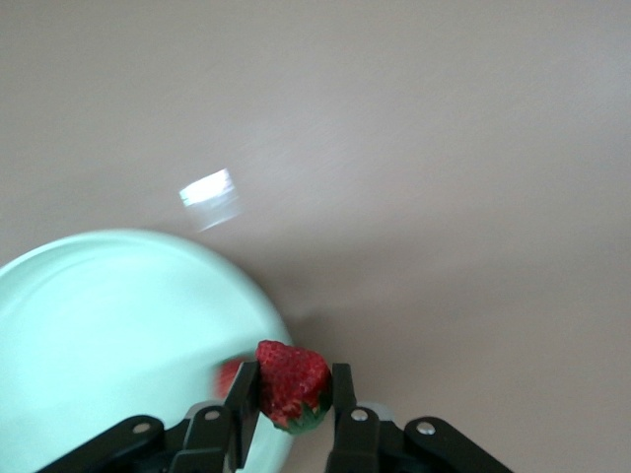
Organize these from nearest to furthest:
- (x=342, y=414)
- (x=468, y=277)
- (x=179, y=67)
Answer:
(x=342, y=414), (x=179, y=67), (x=468, y=277)

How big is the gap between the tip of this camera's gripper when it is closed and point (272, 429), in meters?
0.092

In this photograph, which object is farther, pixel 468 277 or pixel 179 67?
pixel 468 277

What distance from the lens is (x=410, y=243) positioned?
9.83 inches

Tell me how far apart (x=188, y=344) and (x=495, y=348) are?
203 millimetres

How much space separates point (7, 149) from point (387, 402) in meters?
0.287

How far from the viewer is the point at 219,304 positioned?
23.7 centimetres

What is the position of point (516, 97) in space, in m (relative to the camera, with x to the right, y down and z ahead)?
(0.129, -0.094, 0.248)

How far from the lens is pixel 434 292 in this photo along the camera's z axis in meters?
0.253

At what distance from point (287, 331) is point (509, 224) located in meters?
0.163

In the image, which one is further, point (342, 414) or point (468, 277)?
point (468, 277)

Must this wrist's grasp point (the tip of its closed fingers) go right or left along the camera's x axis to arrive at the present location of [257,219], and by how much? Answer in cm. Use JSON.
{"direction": "left", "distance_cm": 2.8}

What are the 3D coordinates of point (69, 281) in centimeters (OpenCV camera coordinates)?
(-15.0, 2.4, 22.8)

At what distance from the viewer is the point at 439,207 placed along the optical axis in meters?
0.249

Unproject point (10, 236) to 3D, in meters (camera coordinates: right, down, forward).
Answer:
(-0.189, -0.002, 0.233)

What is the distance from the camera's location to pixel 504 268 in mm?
255

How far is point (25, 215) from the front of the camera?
23.2 cm

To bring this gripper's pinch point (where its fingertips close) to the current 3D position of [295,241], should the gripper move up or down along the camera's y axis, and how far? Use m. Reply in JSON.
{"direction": "up", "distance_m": 0.062}

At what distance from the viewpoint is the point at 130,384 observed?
0.239 m

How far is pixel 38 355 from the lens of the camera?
233 millimetres

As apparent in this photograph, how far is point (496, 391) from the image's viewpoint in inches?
10.25

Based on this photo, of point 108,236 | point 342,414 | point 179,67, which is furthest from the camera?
point 179,67

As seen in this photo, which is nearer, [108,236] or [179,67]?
[108,236]

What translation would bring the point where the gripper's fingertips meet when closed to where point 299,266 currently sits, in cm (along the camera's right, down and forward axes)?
(-0.2, -4.6, 8.1)

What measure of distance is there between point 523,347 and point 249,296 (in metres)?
0.188

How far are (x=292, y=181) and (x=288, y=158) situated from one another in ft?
0.049

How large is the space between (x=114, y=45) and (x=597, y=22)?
307 millimetres
